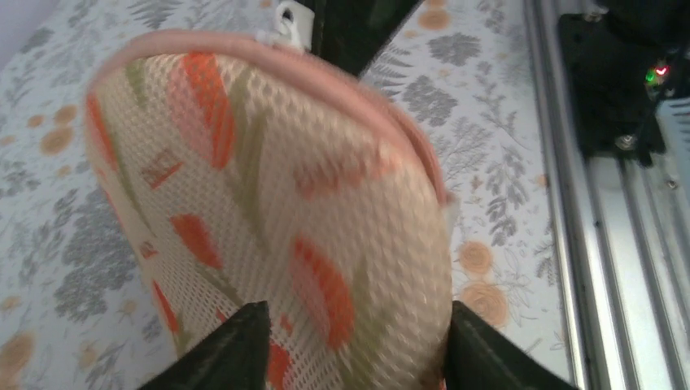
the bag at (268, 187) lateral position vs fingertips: 0.9 in to the left
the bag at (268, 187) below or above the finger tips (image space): above
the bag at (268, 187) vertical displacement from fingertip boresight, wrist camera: 1.3 in up
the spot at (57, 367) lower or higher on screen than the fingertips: lower
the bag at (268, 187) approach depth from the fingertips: 0.5 in
